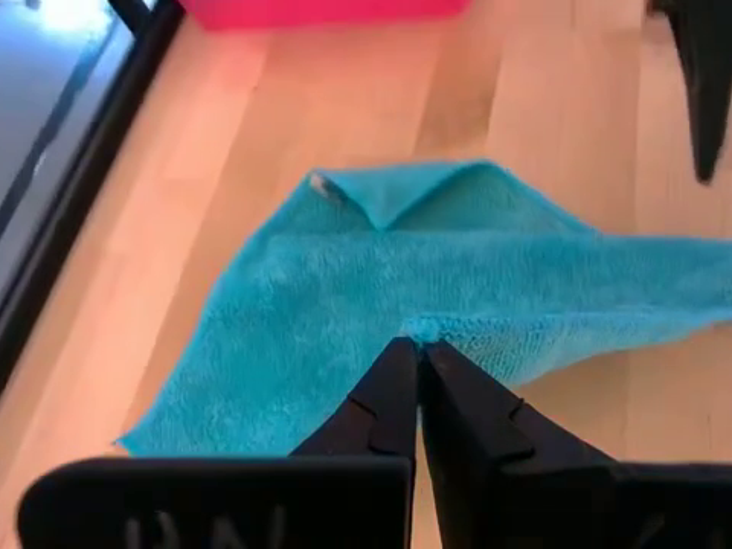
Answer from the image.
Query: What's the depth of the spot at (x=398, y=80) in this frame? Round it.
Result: ~37 centimetres.
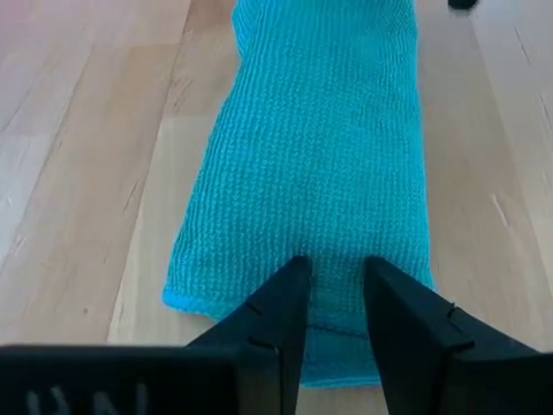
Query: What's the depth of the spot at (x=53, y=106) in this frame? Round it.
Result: ~18 centimetres.
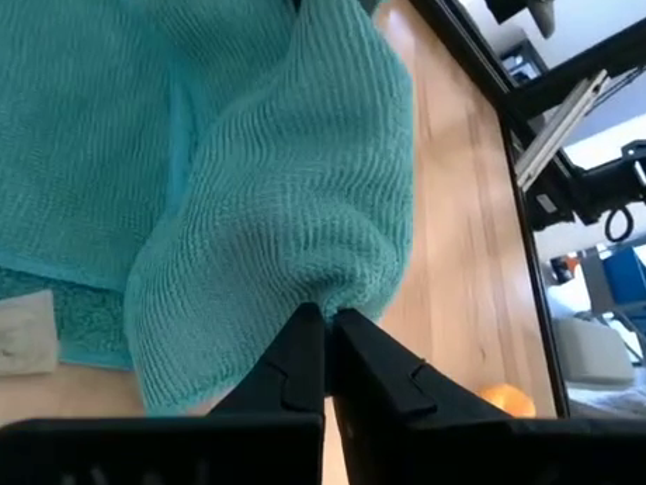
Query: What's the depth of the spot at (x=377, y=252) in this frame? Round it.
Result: ~11 centimetres.
